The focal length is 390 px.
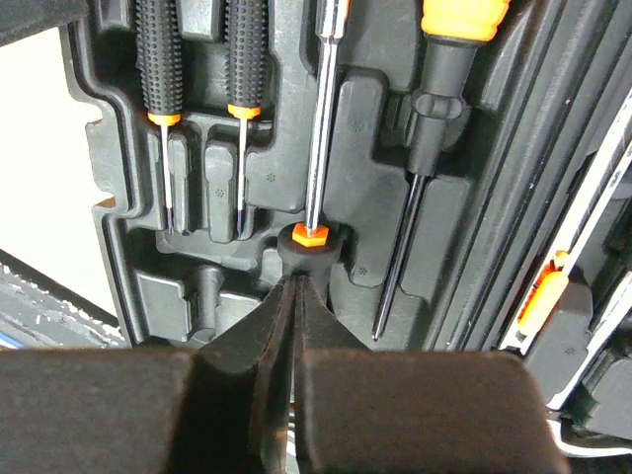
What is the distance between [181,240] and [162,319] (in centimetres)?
4.0

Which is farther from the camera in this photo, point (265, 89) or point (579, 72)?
point (265, 89)

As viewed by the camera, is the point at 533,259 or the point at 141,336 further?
the point at 141,336

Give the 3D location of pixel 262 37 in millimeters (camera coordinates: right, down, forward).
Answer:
(-16, -61, 118)

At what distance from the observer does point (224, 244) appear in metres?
0.174

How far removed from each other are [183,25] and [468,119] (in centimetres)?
9.6

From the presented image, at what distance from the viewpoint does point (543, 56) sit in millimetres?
104

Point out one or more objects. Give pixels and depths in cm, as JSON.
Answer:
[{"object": "black collar", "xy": [311, 252], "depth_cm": 14.2}]

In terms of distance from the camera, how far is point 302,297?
0.387ft

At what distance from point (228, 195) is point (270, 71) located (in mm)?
47

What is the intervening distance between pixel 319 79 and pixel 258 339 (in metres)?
0.078

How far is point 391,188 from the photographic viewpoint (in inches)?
5.20

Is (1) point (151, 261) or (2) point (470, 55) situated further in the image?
(1) point (151, 261)

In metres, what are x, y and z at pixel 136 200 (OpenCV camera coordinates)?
(-0.070, -0.013, 0.151)

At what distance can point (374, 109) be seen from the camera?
120 millimetres

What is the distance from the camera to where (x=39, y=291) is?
22.7 centimetres

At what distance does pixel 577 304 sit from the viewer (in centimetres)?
14.2

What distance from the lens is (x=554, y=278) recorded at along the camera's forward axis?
0.440 feet
